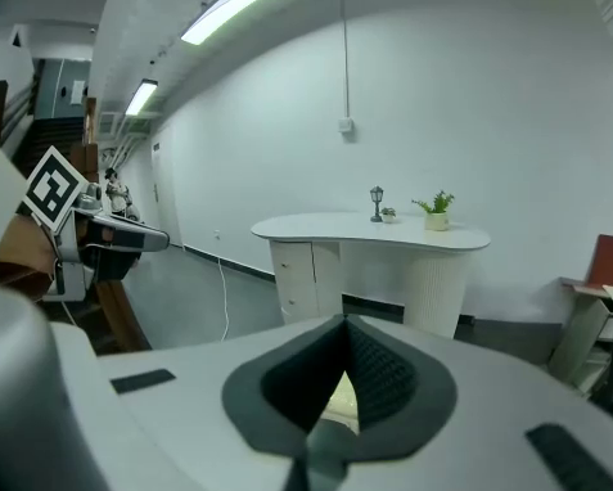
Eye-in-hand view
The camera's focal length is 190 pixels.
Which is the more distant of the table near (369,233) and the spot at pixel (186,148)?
The spot at pixel (186,148)

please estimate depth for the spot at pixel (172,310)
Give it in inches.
67.3 in

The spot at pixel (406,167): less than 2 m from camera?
Yep

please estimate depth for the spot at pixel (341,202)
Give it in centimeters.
121.1 cm

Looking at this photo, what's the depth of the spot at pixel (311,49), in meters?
0.926 m

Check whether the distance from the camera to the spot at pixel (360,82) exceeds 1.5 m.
Nope

